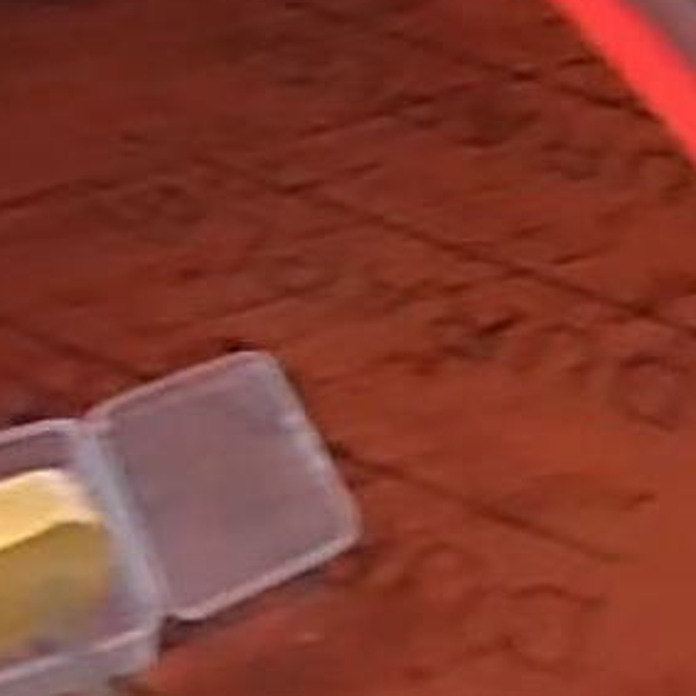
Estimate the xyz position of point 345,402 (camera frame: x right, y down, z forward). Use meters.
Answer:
(-0.001, 0.018, 0.599)

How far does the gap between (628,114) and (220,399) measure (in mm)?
220

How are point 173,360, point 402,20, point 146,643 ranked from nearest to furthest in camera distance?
point 146,643, point 173,360, point 402,20

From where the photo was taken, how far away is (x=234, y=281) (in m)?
0.641

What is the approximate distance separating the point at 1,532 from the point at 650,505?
26.3 centimetres

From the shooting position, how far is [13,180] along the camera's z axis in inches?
26.31

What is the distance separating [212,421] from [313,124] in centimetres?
16.5

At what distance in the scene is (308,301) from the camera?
63.5cm

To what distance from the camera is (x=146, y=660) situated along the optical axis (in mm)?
534

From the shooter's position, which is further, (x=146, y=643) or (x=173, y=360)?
(x=173, y=360)

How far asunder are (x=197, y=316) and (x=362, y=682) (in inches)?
6.19

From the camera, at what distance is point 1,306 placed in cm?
63.1

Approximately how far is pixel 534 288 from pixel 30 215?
188mm

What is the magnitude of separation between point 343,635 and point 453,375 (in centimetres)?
11.0

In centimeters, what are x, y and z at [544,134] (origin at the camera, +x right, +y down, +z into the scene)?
(7.7, -8.3, 68.5)

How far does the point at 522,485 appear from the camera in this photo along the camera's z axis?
578 millimetres

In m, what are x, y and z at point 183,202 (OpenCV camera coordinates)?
(-0.062, -0.054, 0.664)

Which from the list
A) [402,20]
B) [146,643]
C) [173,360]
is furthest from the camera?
[402,20]

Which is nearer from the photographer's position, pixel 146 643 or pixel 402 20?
pixel 146 643

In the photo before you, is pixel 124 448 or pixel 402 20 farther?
pixel 402 20

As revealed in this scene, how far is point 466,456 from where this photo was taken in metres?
0.586

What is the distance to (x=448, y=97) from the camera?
701 mm

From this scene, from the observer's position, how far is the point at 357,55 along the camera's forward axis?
0.717m
